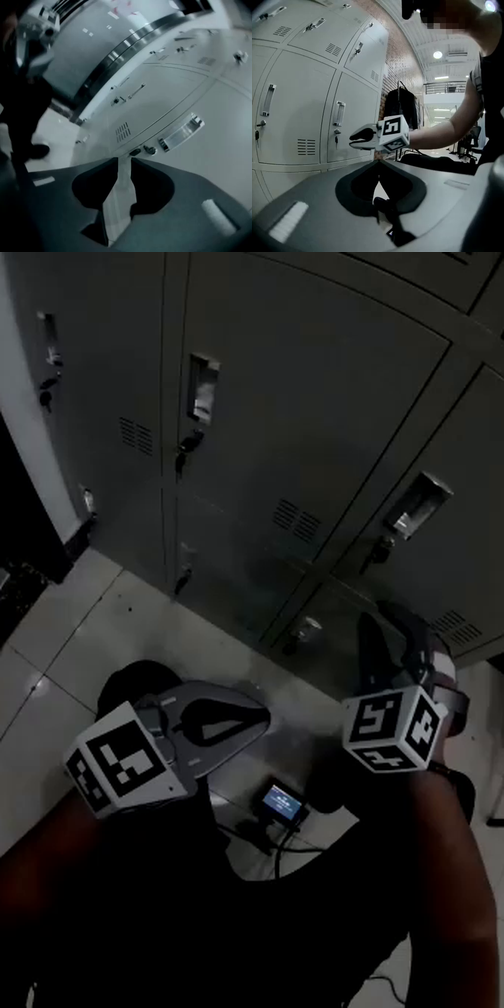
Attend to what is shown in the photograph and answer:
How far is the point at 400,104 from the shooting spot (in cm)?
96.7

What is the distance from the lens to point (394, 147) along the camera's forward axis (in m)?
0.190

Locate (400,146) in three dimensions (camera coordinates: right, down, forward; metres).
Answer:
(0.058, 0.056, 0.190)

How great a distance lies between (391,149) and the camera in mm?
199

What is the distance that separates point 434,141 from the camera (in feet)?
0.803

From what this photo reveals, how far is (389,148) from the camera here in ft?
0.636

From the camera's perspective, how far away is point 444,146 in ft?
0.779

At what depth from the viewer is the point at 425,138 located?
10.15 inches

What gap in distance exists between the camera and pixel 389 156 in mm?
1465

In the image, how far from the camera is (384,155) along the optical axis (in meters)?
1.340
